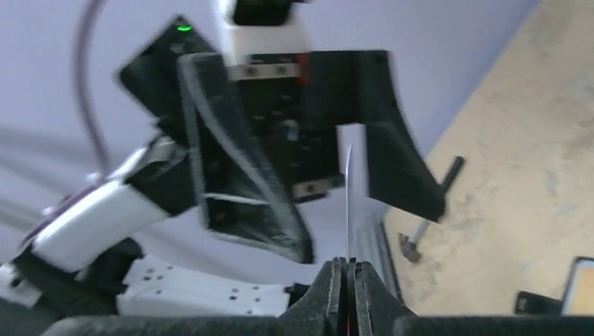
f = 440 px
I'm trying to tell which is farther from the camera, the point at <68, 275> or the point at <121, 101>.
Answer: the point at <121, 101>
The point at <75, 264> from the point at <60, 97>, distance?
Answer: about 13.9in
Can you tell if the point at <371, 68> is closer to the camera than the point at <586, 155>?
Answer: yes
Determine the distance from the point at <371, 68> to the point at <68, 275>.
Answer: about 16.5in
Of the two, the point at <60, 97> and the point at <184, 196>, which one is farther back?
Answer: the point at <60, 97>
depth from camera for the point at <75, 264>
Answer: about 20.2in
